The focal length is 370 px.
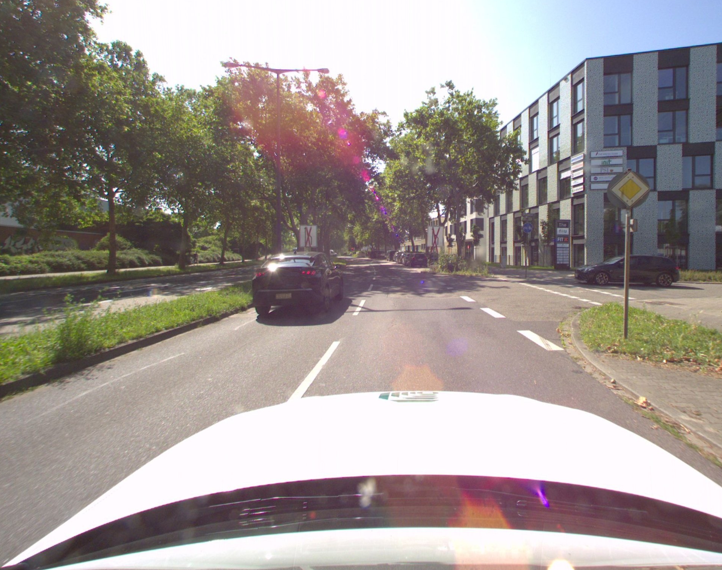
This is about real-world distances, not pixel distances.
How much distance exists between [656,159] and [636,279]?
62.7 ft

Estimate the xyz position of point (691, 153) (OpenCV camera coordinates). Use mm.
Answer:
(26472, -10310, 25604)

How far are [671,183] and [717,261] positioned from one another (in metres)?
11.9

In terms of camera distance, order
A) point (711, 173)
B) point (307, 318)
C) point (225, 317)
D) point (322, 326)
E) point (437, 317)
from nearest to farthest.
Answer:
point (322, 326) < point (437, 317) < point (307, 318) < point (225, 317) < point (711, 173)

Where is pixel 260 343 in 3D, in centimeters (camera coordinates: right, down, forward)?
(-171, 98, 679)

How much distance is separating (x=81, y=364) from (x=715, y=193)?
3815 cm

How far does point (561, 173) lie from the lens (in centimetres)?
3242

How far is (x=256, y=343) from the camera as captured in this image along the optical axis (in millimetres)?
6761

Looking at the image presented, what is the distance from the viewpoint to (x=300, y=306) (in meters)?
8.89

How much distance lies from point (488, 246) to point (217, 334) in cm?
4895

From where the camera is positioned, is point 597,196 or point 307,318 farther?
point 597,196

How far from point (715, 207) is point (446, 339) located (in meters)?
33.2

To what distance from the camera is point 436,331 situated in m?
7.09

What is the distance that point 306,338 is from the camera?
7.13 m

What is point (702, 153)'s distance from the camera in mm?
25308

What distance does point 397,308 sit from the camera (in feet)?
33.8

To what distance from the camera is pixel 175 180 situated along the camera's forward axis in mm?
28890

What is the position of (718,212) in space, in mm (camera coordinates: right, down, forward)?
(30264, -5963, 27223)

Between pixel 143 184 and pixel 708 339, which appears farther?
pixel 143 184

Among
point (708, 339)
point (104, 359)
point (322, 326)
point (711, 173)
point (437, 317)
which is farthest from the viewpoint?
point (711, 173)

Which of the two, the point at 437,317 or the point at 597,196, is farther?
the point at 597,196

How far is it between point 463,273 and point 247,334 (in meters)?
18.3

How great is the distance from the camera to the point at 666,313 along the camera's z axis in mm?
8209
